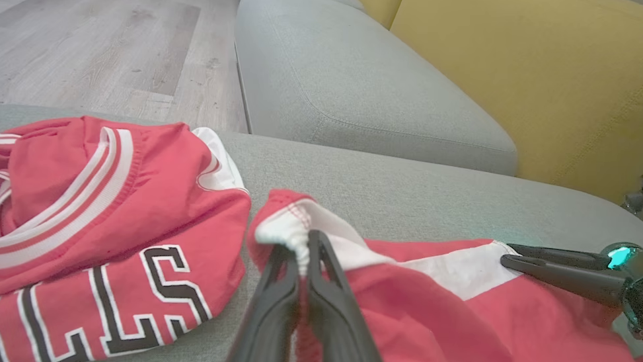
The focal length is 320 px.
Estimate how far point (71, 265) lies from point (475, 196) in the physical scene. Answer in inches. 16.5 in
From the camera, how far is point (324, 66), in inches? 28.1 in
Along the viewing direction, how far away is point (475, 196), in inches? 16.4 in
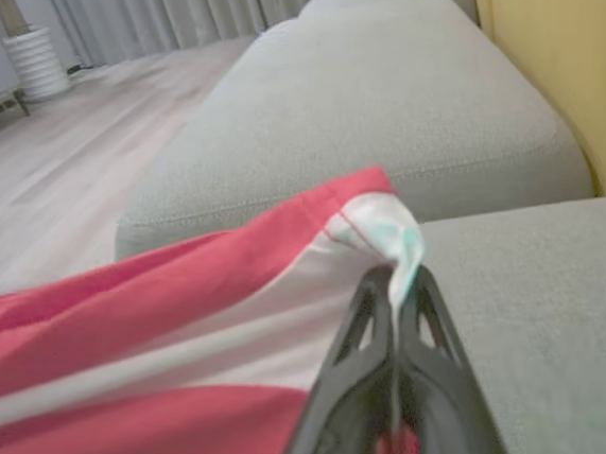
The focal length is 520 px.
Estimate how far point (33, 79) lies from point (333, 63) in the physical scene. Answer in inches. 114.7 in
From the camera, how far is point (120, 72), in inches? 142.8 in
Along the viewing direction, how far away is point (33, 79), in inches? 128.3 in
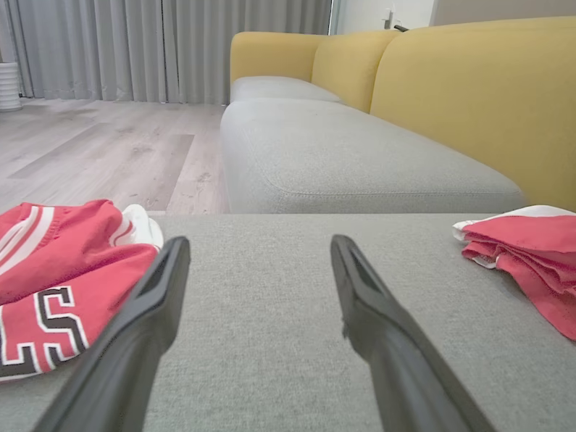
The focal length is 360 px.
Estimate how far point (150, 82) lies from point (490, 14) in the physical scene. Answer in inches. 118.2 in
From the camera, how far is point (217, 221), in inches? 16.2 in
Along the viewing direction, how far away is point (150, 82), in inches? 134.5 in
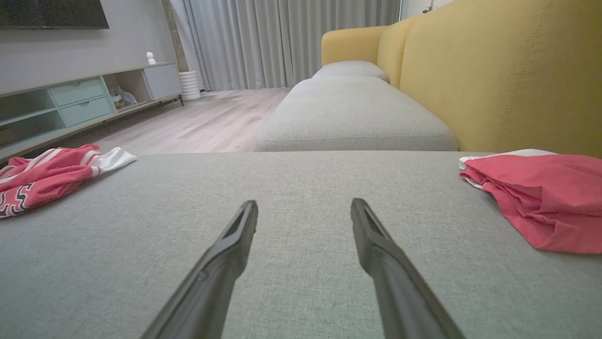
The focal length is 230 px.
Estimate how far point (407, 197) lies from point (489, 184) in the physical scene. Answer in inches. 3.6 in
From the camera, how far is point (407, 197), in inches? 10.7 in
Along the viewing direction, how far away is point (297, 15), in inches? 123.5 in
